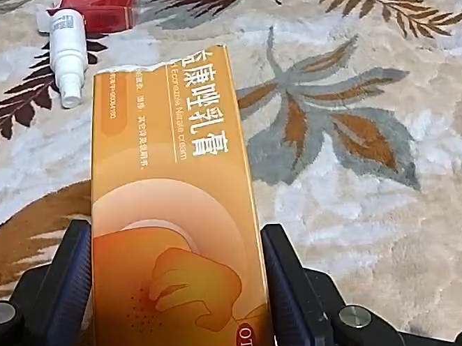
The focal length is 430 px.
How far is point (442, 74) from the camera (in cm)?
26.9
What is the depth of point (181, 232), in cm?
10.8
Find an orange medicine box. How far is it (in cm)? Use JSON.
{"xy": [179, 273], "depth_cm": 10.3}
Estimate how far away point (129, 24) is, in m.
0.364
